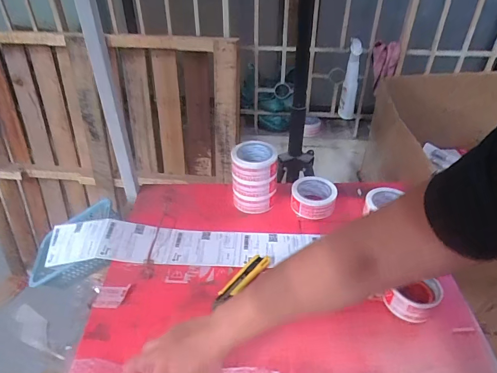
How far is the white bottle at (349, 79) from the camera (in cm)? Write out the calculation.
Opposite edges: (358, 38), (344, 119)
Physical size: about 29.5 cm
Size in the image = sqrt((358 - 344)^2 + (119 - 38)^2) = 82 px
Focal length: about 360 px
Distance from the camera = focal length * physical size / size in the image = 360 * 29.5 / 82 = 129.5 cm
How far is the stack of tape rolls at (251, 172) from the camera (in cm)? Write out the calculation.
Opposite edges: (254, 140), (254, 214)
Physical size: about 18.0 cm
Size in the image = 214 - 140 = 74 px
Distance from the camera = focal length * physical size / size in the image = 360 * 18.0 / 74 = 87.6 cm
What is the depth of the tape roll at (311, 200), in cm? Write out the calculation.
Opposite edges: (290, 197), (336, 197)
Physical size: about 11.4 cm
Size in the image = 336 - 290 = 46 px
Distance from the camera = focal length * physical size / size in the image = 360 * 11.4 / 46 = 89.2 cm
